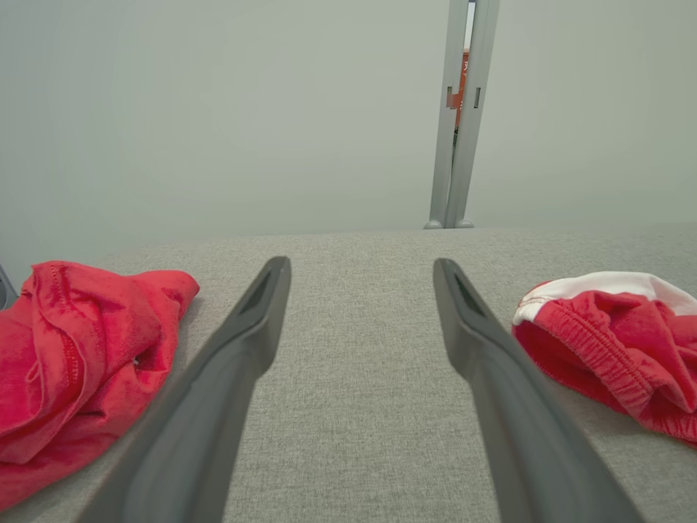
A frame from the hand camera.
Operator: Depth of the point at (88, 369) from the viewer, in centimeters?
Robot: 18.3 centimeters, roughly.
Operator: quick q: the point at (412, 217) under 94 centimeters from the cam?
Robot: Yes
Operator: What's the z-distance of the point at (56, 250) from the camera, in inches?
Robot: About 29.9 inches from the camera.
